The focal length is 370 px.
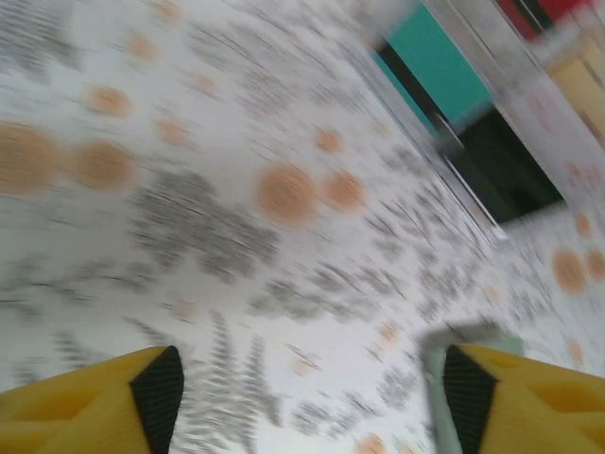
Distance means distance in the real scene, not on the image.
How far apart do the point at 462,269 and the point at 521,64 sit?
0.149m

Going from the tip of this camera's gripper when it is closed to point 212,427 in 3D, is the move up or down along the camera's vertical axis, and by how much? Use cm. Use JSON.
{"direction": "down", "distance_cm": 6.9}

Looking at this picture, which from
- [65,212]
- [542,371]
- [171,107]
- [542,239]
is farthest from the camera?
[542,239]

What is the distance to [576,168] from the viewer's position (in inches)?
9.69

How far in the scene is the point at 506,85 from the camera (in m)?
0.245

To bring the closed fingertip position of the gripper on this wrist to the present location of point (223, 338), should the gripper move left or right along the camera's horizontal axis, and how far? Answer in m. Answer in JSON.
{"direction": "left", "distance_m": 0.047}

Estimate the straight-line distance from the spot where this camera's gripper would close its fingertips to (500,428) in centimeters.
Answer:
4.3

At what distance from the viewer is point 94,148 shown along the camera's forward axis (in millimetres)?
202

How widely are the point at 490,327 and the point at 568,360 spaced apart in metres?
0.082

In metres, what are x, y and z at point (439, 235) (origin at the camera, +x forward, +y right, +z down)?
(0.275, 0.100, 0.006)

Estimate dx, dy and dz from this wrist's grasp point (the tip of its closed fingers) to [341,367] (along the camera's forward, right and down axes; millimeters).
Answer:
(128, 20, 50)

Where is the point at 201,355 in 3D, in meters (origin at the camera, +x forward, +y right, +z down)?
(0.195, -0.055, 0.068)

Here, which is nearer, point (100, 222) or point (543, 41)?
point (100, 222)

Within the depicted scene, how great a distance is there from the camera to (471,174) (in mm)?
280

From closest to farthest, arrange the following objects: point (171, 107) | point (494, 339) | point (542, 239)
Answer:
point (171, 107), point (494, 339), point (542, 239)

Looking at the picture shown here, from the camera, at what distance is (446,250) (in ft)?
0.899

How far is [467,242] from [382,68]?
0.502ft

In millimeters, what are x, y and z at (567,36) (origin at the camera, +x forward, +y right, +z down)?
(243, 174, -127)

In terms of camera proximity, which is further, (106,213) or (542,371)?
(106,213)

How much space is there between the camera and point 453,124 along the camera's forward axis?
275mm

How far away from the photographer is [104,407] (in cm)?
6.2

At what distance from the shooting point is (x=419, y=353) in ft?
0.796

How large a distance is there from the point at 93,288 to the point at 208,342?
6.5 centimetres

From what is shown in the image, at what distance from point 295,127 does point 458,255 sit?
15.3 centimetres

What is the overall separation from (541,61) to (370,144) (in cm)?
12.6

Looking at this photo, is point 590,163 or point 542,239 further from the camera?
point 542,239

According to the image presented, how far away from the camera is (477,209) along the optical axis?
0.966 ft
